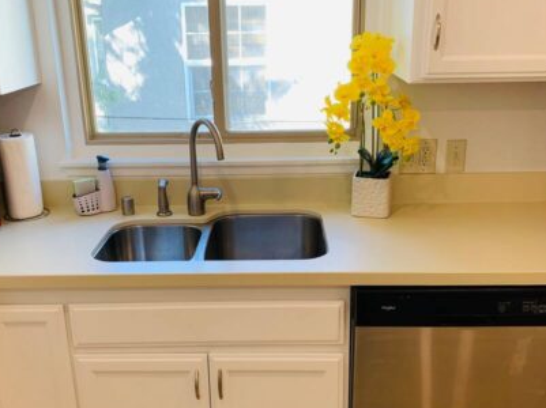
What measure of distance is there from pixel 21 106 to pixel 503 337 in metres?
1.70

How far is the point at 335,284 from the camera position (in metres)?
1.65

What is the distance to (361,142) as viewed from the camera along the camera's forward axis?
2171 mm

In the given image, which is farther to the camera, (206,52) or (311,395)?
(206,52)

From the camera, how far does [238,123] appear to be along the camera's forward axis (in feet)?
7.34

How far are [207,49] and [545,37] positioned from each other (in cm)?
105

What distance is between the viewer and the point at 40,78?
6.90ft

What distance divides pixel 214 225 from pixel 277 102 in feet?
1.61

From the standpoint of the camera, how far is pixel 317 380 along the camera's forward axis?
176 centimetres

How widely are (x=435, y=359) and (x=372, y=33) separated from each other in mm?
1036

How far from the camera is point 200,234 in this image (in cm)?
207

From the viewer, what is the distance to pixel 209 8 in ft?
6.91

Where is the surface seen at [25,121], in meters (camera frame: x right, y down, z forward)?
(-0.86, -0.28, 2.14)

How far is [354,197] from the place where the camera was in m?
2.07

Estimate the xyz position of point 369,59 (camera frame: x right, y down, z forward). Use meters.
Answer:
(0.28, -0.43, 1.86)

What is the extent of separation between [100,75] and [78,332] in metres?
0.94

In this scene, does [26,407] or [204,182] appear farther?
[204,182]

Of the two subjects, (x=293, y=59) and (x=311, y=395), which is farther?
(x=293, y=59)

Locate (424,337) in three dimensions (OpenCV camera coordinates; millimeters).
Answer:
(409, 363, 1686)

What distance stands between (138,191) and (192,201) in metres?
0.23

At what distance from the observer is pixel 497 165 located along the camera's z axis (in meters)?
2.17
